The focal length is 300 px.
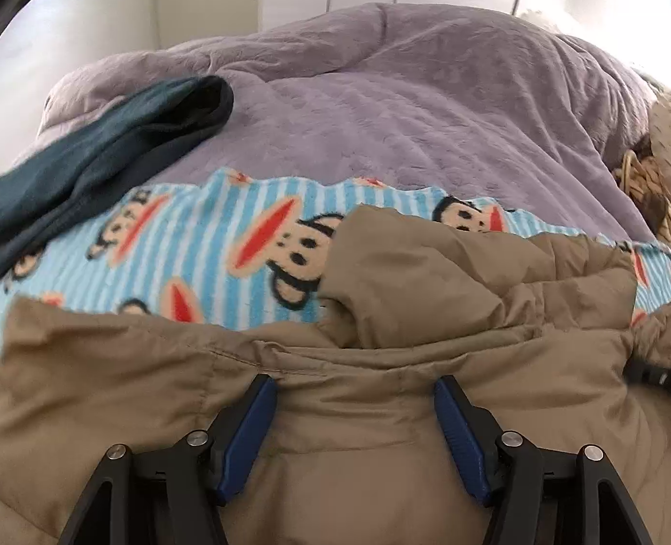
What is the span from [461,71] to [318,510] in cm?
62.1

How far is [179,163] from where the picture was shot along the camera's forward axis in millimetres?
257

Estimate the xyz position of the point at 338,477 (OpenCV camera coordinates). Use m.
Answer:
(0.000, 0.069, 0.083)

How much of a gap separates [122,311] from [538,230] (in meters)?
0.344

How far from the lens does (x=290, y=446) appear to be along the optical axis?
0.091 metres

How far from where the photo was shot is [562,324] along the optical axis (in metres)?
0.123

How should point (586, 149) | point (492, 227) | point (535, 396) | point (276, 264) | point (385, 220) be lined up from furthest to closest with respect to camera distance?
point (586, 149) → point (492, 227) → point (276, 264) → point (385, 220) → point (535, 396)

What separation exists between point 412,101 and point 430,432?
18.04 inches

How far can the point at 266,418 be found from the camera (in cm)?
8.8

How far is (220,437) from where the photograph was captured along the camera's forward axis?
0.066 metres

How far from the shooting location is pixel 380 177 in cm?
25.3

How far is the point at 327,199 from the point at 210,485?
20.1cm

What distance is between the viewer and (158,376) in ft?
0.319

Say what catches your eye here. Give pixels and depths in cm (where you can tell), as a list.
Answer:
- blue striped monkey-print blanket (198, 243): 17.9 cm
- lilac quilt (400, 99): 40.0 cm
- dark teal garment (92, 152)
- tan puffer jacket (400, 311): 11.5 cm

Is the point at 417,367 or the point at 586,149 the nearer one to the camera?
the point at 417,367

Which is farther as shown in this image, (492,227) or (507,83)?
(507,83)

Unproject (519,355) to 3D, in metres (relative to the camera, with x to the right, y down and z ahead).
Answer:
(0.079, 0.034, 0.105)

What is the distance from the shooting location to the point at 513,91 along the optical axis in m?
0.382
